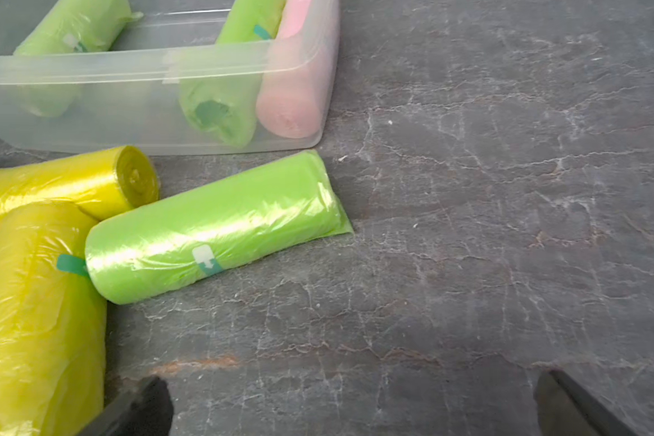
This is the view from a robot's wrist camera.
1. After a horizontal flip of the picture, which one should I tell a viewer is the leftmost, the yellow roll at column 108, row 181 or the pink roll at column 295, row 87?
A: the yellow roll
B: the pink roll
B
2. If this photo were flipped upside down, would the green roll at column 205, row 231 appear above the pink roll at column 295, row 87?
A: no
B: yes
B
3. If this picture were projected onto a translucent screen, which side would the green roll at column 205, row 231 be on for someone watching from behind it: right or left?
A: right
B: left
A
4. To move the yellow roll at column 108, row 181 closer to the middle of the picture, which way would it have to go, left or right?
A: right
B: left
A
